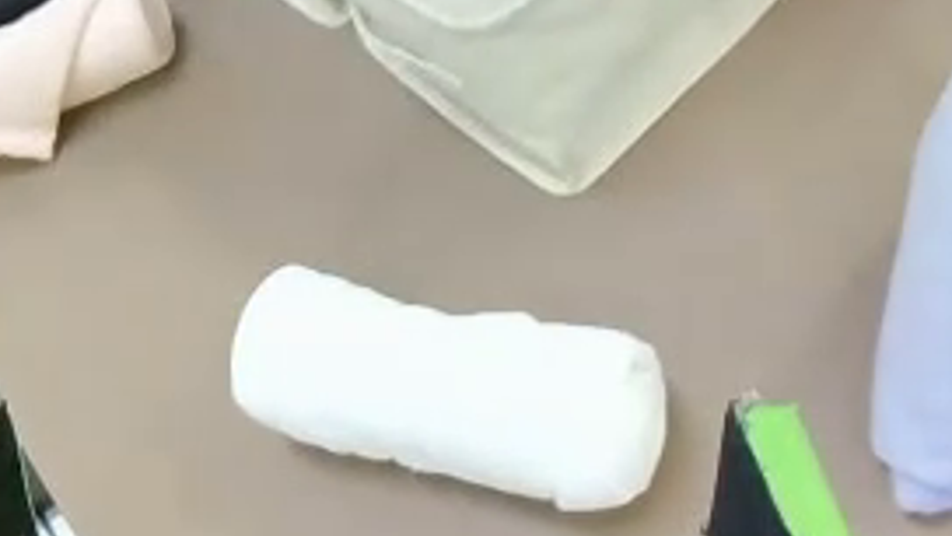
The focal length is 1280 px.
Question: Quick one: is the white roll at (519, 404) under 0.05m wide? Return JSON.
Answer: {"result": false}

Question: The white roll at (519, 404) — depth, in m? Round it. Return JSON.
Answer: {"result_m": 0.55}

